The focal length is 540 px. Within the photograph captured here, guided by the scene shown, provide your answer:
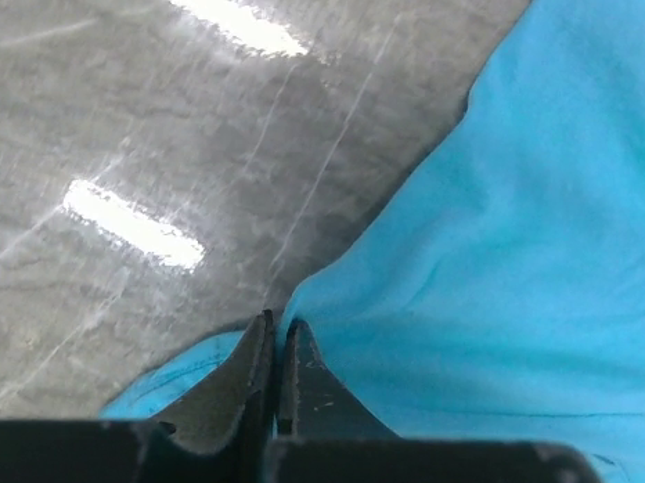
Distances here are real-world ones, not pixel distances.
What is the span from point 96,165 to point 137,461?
155 millimetres

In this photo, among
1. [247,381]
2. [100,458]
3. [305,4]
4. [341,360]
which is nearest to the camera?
[100,458]

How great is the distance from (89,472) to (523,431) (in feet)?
0.67

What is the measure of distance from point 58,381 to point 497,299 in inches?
6.23

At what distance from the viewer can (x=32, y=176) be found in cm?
17.1

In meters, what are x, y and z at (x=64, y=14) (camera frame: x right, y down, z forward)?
(-0.076, -0.067, 0.160)

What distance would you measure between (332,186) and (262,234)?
0.094ft

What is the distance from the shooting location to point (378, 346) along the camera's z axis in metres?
0.19

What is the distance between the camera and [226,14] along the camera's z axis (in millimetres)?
164

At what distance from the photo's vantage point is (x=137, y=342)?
0.617 feet

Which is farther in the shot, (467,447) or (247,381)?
(247,381)

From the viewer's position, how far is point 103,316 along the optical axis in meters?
0.18

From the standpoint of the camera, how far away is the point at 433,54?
17.2 centimetres

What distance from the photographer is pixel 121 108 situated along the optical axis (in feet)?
0.55

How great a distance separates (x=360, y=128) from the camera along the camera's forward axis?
176 mm

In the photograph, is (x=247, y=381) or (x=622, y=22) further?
(x=622, y=22)

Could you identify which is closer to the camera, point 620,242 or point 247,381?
point 247,381

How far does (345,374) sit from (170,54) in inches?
4.69

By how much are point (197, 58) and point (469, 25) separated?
8.5cm

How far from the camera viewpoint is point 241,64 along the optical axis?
0.17 meters

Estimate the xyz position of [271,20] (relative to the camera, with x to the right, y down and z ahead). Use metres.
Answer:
(-0.015, -0.067, 0.165)

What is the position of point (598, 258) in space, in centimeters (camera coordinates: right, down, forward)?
(9.6, 0.6, 19.0)

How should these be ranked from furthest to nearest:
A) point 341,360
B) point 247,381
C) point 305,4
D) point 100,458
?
point 341,360
point 305,4
point 247,381
point 100,458
